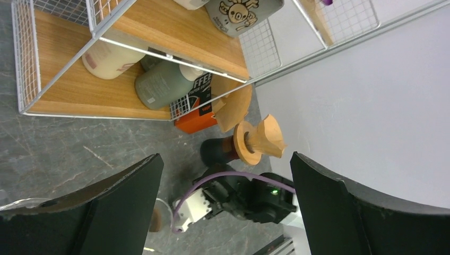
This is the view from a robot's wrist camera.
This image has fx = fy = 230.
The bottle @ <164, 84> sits 36.6 cm from the gripper's fingertips.
